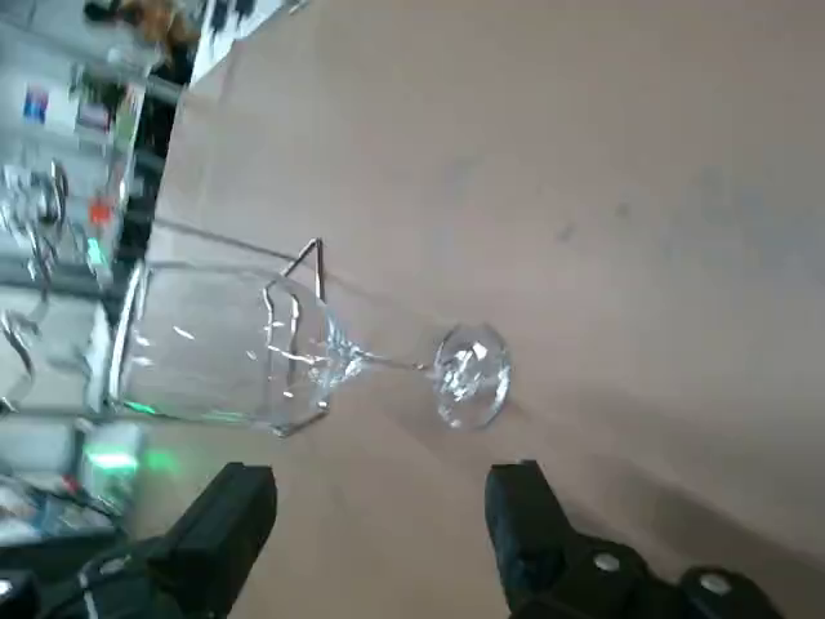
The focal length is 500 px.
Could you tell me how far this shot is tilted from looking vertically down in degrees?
55
